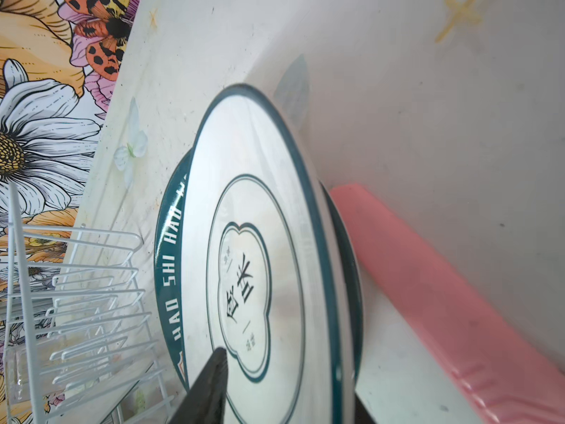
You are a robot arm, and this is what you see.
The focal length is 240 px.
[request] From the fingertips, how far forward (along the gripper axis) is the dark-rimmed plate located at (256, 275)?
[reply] Still 5.4 cm.
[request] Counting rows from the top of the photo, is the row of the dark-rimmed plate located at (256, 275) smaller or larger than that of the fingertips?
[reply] The row number is smaller for the dark-rimmed plate located at (256, 275).
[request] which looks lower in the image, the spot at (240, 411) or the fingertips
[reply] In the image, the spot at (240, 411) appears lower than the fingertips.
